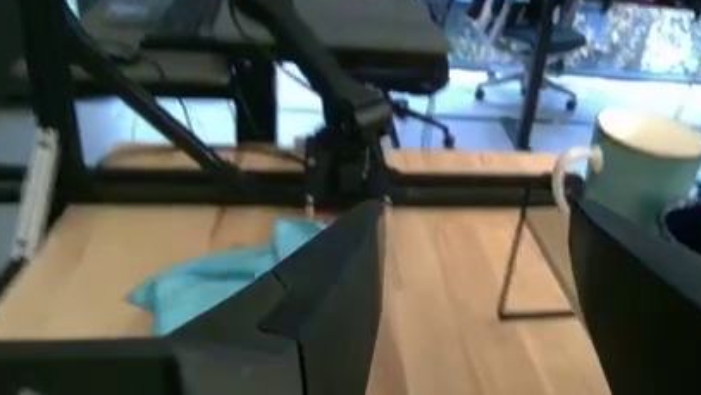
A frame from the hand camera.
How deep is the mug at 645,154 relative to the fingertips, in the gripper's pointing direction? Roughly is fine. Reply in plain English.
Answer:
In the gripper's forward direction, the gap from the tips to the mug at 645,154 measures 32 centimetres.
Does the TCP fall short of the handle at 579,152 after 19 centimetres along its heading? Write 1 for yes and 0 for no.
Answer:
1
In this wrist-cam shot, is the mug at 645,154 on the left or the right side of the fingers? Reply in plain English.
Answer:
With respect to the fingers, the mug at 645,154 is located on the right.
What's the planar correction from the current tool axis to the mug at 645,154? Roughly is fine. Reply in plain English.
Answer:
The in-plane displacement from the gripper axis to the mug at 645,154 amounts to 16 centimetres to the right and 12 centimetres down.
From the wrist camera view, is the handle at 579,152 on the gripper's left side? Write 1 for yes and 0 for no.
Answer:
0
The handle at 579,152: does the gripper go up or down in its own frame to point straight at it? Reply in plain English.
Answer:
In the gripper's own frame, the vertical direction toward the handle at 579,152 is down.
